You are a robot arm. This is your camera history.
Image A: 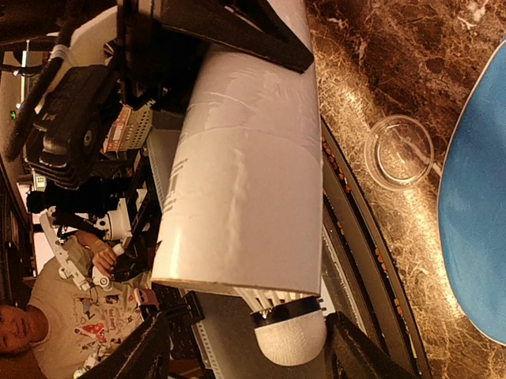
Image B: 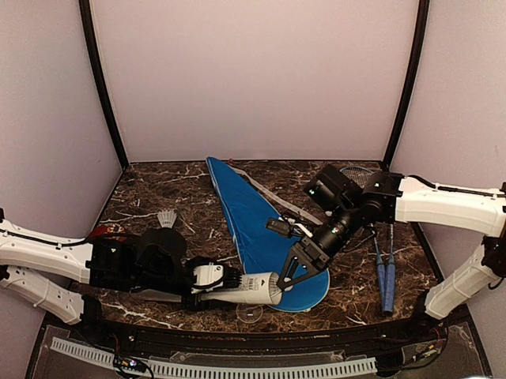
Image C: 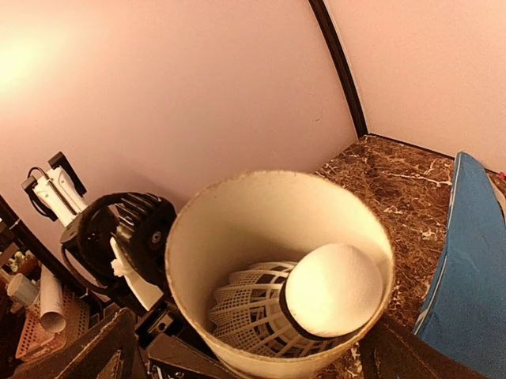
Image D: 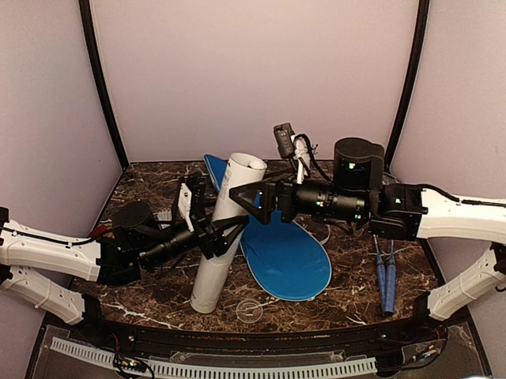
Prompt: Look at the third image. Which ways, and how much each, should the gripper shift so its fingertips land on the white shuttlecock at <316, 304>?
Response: right by 0.7 in / up by 1.4 in / back by 0.7 in

